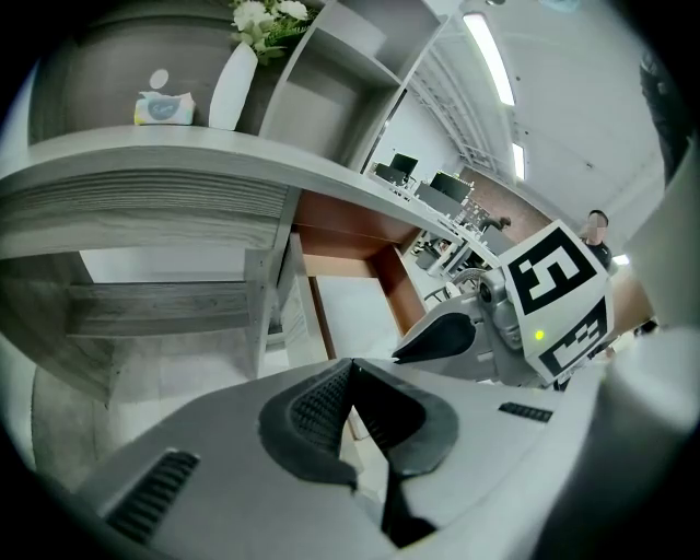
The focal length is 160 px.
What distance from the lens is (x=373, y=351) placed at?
194 millimetres

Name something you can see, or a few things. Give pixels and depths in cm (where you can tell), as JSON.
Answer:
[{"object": "white vase", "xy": [232, 88]}, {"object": "drawer", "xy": [351, 306], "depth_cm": 21.4}, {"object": "tissue box", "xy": [164, 106]}]

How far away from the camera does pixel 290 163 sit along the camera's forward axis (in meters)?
0.078

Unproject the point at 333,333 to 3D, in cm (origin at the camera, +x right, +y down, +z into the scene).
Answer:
(-1.9, 5.8, 17.8)

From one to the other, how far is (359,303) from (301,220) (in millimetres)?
129

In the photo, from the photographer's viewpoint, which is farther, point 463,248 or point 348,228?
point 463,248

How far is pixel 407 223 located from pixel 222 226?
0.231 meters

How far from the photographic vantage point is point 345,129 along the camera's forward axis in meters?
0.391

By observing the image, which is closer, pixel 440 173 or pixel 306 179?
pixel 306 179

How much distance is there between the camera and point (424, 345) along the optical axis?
0.166 m

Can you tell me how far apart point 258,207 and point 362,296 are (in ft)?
0.561

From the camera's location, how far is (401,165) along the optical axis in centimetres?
255.0

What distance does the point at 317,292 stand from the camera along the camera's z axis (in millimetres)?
199

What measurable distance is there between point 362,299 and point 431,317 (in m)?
0.098

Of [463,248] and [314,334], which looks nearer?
[314,334]

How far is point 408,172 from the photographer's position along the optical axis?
2.478 m

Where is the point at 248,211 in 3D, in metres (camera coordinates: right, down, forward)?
(-0.083, -0.057, 0.117)

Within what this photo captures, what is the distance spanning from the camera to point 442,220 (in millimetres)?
2012
